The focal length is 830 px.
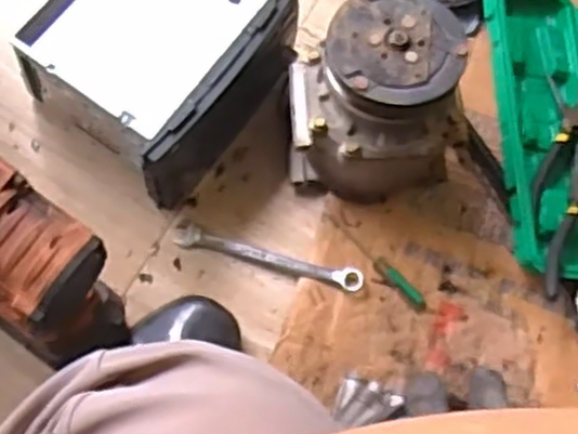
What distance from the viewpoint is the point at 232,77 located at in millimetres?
702

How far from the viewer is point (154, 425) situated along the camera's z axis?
26.4cm

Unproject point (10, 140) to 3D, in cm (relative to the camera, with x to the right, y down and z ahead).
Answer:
(-27.1, -7.4, 78.4)

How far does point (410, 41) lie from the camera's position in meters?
0.633

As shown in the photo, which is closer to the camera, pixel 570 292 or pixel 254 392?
pixel 254 392

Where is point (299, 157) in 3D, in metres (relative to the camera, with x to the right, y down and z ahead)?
(0.009, -0.056, 0.788)

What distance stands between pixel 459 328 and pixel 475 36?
297 mm

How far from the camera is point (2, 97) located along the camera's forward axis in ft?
2.605

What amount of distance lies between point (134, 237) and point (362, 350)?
8.97 inches

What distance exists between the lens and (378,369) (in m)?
0.761

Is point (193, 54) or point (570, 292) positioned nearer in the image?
point (193, 54)

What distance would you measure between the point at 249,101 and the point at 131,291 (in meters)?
0.207

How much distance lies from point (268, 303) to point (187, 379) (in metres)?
0.488

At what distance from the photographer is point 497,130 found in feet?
2.689

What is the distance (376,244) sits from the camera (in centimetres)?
79.3

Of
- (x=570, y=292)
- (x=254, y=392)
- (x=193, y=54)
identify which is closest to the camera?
(x=254, y=392)

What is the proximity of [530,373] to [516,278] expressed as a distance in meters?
0.083

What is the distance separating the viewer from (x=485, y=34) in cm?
85.6

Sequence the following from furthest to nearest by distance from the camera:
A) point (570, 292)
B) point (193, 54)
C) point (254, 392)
point (570, 292) > point (193, 54) > point (254, 392)

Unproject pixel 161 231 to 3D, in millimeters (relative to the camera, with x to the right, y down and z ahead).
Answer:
(-120, 13, 781)

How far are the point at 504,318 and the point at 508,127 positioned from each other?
0.173 meters

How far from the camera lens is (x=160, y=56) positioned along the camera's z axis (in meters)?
0.707
